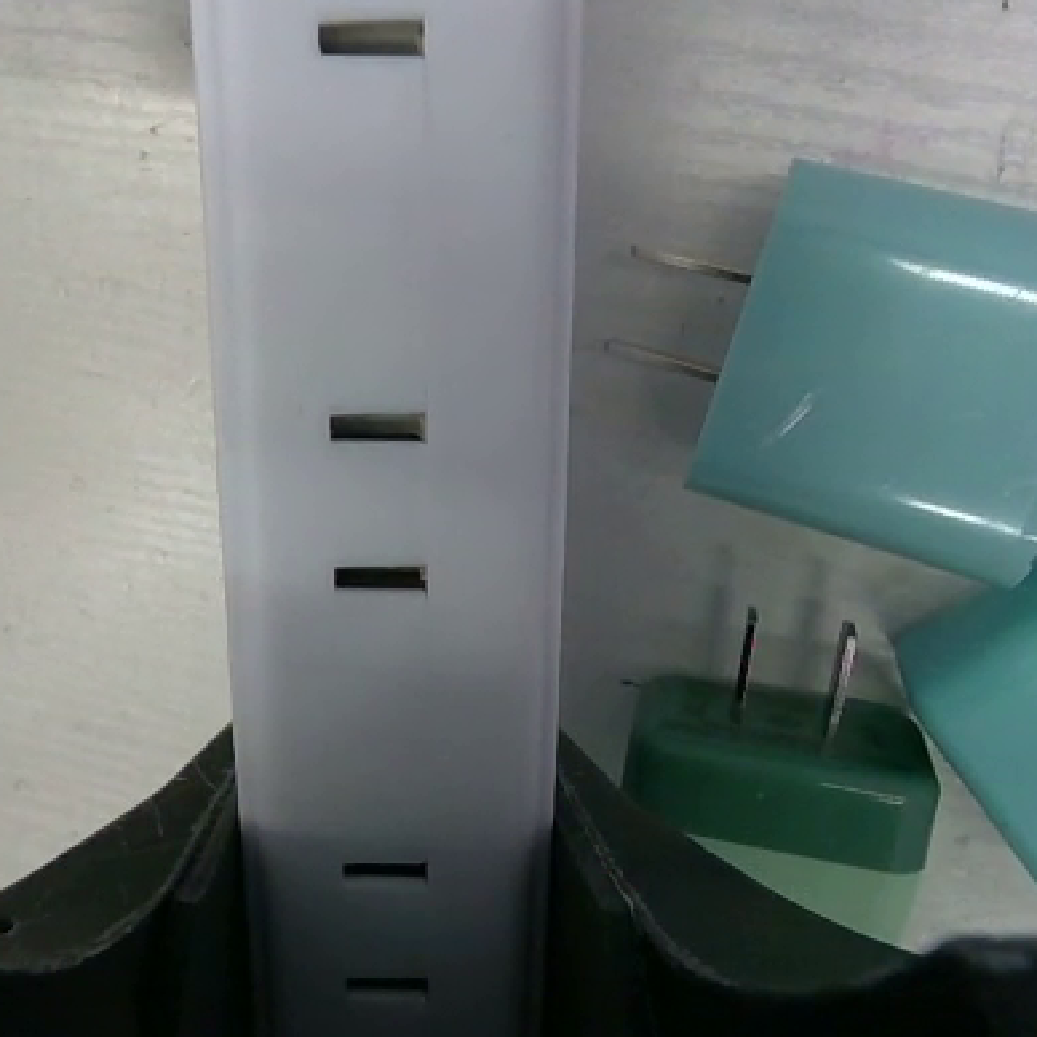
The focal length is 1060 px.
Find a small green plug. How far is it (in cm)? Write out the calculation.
Location: (789, 771)
Endpoints: (640, 703), (928, 760)
Apparent span = sqrt((928 - 640)^2 + (760 - 703)^2) = 294 px
True span: about 4.0 cm
Distance = focal length * true span / apparent span = 1060 * 4.0 / 294 = 14.4 cm
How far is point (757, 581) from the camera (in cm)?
15.7
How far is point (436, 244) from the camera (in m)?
0.081
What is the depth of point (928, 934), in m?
0.167
